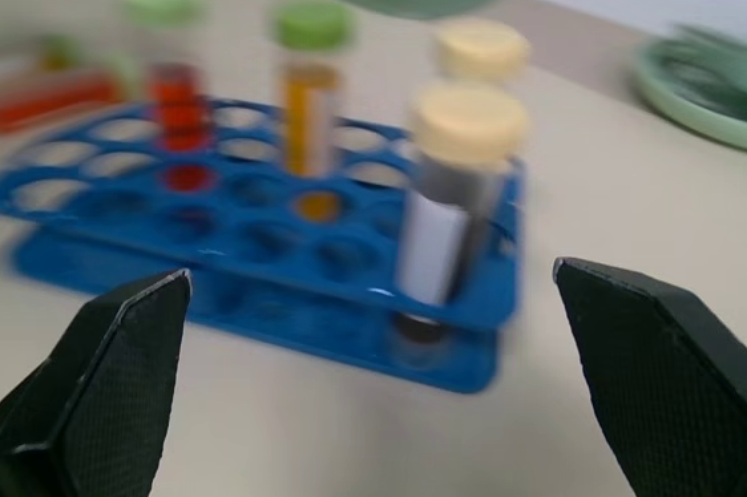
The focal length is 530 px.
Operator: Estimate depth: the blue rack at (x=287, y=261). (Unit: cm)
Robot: Maybe 21.5 cm.
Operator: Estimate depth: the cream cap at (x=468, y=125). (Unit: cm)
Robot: Maybe 16.1 cm.
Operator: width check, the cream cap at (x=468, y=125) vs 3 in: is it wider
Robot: No.
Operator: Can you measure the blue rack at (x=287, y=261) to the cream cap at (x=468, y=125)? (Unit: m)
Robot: Straight line: 0.091 m.
